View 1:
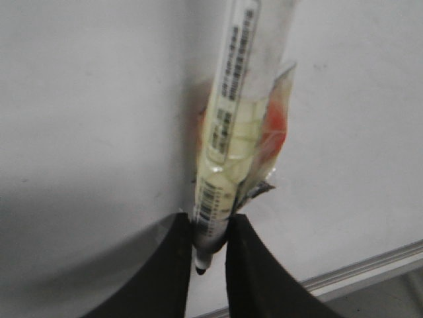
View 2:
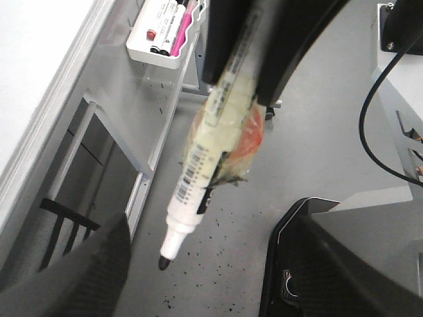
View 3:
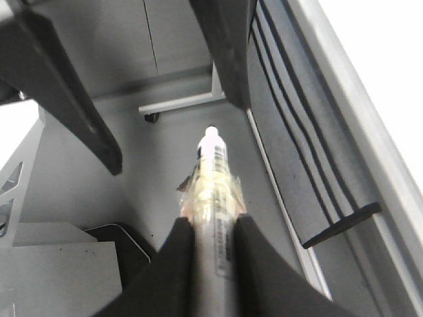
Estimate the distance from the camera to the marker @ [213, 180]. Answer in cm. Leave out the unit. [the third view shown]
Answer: 12.9
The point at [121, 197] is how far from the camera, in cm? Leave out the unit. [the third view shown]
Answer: 113.3
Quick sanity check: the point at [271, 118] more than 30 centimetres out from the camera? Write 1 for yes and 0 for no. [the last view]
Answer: 1
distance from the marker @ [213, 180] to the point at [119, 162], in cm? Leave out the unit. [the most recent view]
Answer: 4.3
